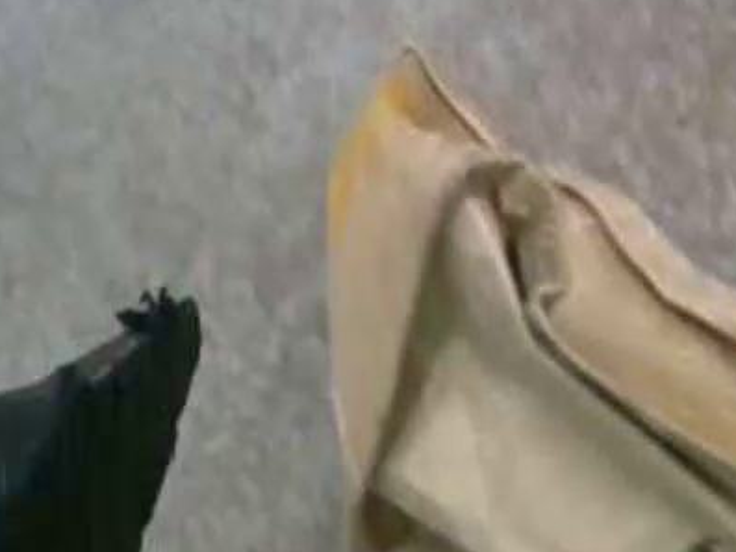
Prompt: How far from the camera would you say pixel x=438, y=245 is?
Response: 13.7 cm

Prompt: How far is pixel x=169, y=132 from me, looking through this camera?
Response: 23.0 cm

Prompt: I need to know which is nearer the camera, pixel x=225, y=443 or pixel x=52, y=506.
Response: pixel x=52, y=506

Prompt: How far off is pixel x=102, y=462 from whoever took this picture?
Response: 10.2 cm

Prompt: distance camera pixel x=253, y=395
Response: 20.0 cm

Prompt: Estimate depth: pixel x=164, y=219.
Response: 22.1 cm

